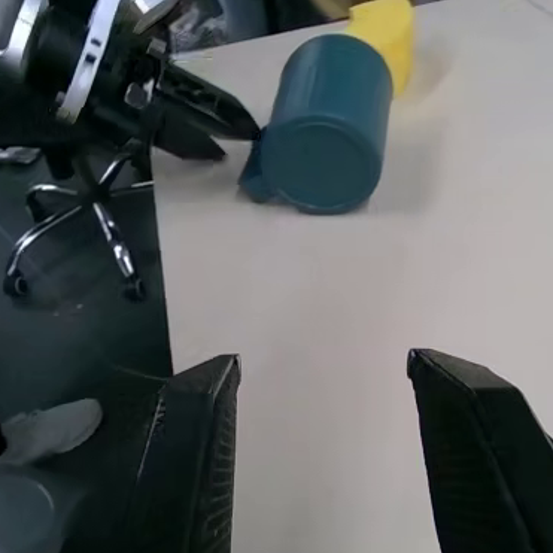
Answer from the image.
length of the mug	11.6 cm
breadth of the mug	7.1 cm
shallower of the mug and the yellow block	the mug
